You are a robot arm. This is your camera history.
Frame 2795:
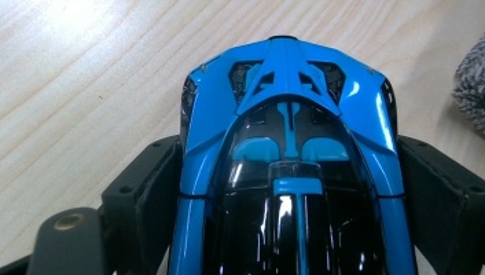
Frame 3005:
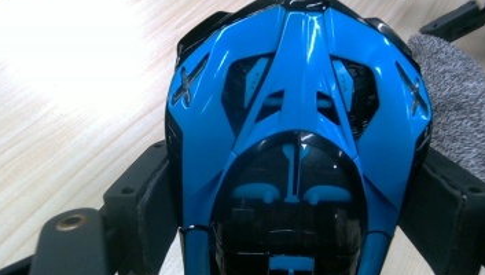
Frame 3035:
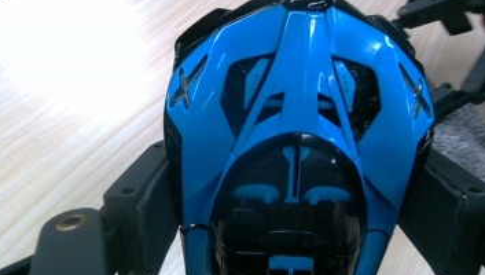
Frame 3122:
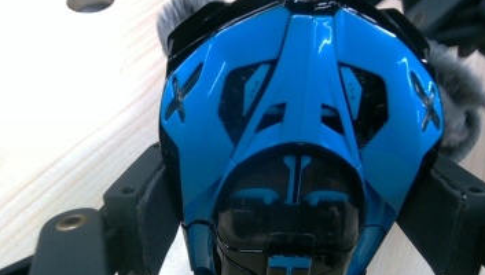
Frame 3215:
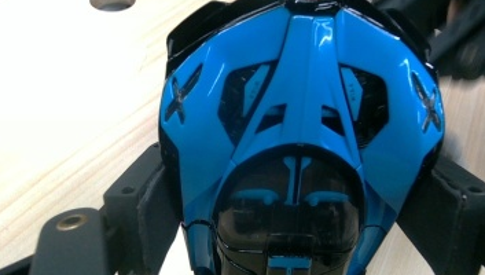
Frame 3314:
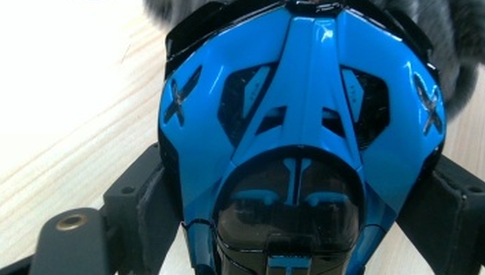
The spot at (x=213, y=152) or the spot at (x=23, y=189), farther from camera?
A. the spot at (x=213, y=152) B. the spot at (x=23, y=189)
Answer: B
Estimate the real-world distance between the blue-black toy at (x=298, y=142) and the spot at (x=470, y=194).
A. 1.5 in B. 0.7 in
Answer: A
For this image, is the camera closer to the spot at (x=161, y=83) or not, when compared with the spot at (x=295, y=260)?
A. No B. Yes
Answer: A
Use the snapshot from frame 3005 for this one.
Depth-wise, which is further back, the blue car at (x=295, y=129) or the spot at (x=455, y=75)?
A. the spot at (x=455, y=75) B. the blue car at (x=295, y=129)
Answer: A
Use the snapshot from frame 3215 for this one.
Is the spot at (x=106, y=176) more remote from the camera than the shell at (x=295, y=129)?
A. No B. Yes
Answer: B
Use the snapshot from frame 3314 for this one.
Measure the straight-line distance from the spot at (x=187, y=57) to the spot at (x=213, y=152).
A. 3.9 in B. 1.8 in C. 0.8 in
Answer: C
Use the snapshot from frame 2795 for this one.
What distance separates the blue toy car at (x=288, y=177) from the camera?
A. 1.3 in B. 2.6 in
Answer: B
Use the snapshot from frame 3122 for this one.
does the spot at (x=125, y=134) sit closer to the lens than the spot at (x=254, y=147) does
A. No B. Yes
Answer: A
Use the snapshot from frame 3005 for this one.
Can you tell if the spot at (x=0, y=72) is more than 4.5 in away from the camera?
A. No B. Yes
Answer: B
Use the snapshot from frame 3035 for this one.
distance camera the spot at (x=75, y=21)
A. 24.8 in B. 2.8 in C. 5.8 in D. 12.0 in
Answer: D
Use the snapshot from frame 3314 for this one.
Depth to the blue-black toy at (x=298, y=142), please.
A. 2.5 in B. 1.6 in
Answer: A
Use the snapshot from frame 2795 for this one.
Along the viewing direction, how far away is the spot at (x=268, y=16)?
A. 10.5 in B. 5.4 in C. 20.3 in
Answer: B
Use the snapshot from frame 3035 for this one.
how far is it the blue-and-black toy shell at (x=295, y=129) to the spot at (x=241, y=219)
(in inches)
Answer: 1.0 in
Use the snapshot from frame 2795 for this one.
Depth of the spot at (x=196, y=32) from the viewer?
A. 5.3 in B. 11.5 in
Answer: A
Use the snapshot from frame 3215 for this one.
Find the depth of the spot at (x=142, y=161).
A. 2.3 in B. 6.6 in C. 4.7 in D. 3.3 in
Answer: D
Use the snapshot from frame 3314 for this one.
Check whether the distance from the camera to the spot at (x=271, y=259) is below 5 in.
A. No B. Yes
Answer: B
